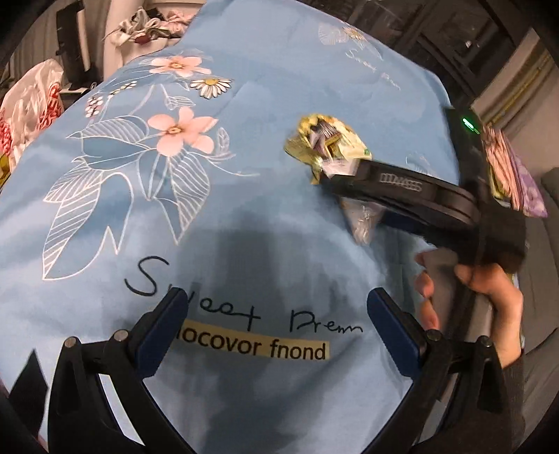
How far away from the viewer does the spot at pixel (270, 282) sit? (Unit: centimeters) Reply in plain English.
The camera is separated from the spot at pixel (270, 282) by 14.7 centimeters.
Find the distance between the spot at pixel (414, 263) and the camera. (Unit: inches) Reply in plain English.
Seen from the camera, the spot at pixel (414, 263) lies at a depth of 8.7 inches.
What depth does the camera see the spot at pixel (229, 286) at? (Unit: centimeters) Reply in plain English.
The distance between the lens and the spot at pixel (229, 286) is 13.4 centimeters.
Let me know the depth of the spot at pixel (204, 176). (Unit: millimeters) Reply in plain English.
The range from the camera to the spot at pixel (204, 176) is 167 millimeters.
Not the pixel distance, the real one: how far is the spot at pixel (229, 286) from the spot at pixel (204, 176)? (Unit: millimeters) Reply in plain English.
The spot at pixel (229, 286) and the spot at pixel (204, 176) sit about 92 millimeters from each other.
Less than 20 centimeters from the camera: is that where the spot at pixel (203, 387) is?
yep
